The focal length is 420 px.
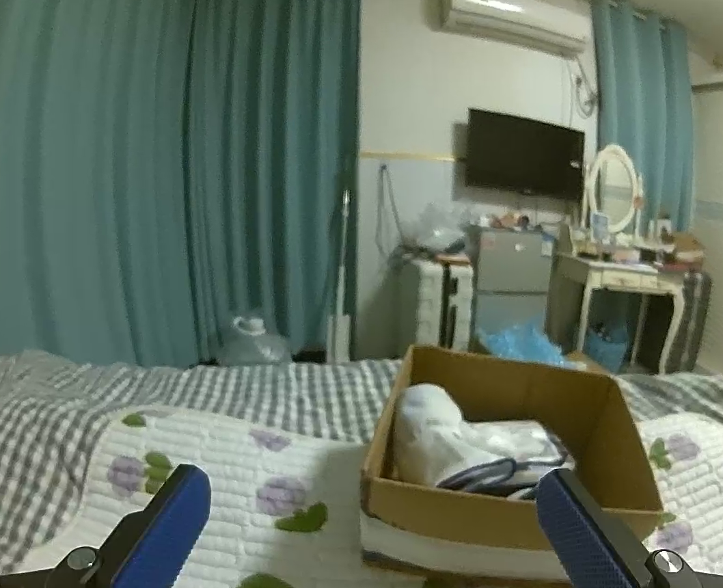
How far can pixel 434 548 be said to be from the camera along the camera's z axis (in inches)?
9.68

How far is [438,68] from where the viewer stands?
1.976 meters

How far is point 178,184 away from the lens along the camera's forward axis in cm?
188.4

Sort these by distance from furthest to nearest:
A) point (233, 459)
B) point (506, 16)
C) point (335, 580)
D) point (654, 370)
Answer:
point (654, 370) → point (506, 16) → point (233, 459) → point (335, 580)

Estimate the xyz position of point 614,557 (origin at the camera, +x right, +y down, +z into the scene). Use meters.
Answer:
(0.052, 0.052, 0.062)

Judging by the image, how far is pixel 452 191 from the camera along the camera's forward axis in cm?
210.0

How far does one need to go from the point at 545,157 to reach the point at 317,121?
1204 mm

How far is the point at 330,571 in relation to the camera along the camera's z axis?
275mm

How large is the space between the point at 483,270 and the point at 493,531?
1681 millimetres

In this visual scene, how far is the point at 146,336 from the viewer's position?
5.067 feet

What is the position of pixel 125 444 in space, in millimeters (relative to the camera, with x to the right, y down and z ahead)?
(-237, 142, 352)

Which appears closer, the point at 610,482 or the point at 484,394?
the point at 610,482

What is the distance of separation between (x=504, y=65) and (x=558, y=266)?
114.8 centimetres

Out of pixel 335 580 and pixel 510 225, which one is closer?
pixel 335 580

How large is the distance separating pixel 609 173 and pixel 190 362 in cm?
252.4

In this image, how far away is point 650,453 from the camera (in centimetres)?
35.8

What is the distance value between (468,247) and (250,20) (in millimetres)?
1681

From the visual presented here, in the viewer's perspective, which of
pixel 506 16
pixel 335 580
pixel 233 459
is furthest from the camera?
pixel 506 16

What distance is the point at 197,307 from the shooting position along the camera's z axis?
6.915 feet

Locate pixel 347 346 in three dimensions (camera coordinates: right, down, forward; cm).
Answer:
(-7.2, 27.0, 214.6)

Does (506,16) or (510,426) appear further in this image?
(506,16)

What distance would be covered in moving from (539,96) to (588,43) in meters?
0.576

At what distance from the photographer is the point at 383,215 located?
2.127 metres
